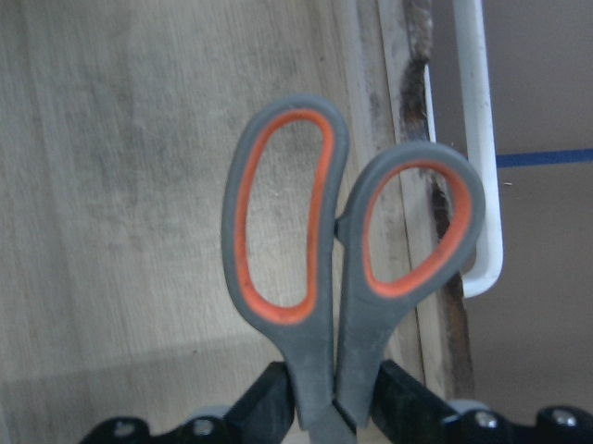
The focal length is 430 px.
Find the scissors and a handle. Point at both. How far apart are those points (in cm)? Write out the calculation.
Scissors: at (332, 400), depth ≈ 14.9 cm
Handle: at (299, 328), depth ≈ 14.2 cm
Difference in the image plane ≈ 2.9 cm
Depth difference = 14.9 - 14.2 = 0.7 cm
Total distance = sqrt(difference in the image plane^2 + depth difference^2) = sqrt(2.9^2 + 0.7^2) = 3.0 cm
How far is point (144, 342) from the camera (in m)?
0.230
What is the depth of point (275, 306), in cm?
14.4
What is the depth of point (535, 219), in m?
0.338
